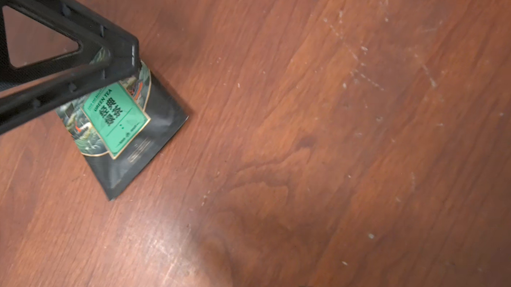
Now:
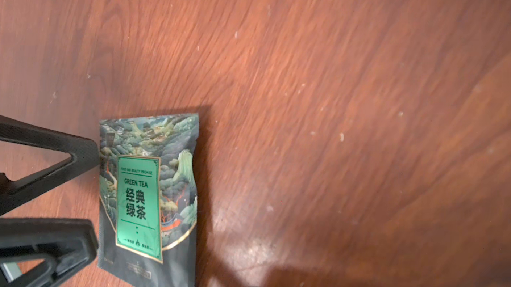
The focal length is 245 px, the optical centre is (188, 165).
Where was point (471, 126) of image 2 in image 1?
[288, 78]
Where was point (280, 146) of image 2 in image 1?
[206, 93]
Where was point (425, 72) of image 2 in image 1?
[271, 54]
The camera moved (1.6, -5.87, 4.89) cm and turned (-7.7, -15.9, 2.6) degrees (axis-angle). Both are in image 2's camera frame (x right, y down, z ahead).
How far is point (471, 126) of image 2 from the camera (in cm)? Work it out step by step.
Same point in image 1: (288, 78)
Lens distortion: small, but non-square pixels can throw off triangulation
Estimated depth ≈ 6.6 cm
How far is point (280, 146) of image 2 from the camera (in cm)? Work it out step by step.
Same point in image 1: (206, 93)
Lens distortion: small
Corrected for the turn = (206, 93) rotated by (7.7, 15.9, -2.6) degrees = (276, 47)
Shift in y = 47 - 146 = -99 px
Pixels from centre = 47 - 165 = -118 px
Depth = (focal length * move down - pixels from centre * move ahead) / shift = (245 * (-5.87) - (-118) * 4.89) / (-99) = (-1438.15 - (-577.02)) / (-99) = -861.13 / (-99) = 8.7 cm
